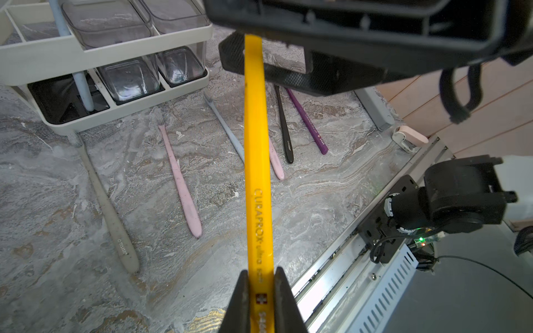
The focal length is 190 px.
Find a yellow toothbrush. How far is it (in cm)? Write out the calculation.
Pixel: (256, 125)
Edges: (245, 184), (270, 183)
Span in pixels = √((270 − 245)² + (184 − 183)²) = 25 px
Real span ≈ 1.1 cm
Distance = focal length × real span / span in pixels = 190 × 1.1 / 25 = 8.4 cm
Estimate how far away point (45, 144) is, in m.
0.23
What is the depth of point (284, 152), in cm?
33.6
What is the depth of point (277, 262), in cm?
26.3
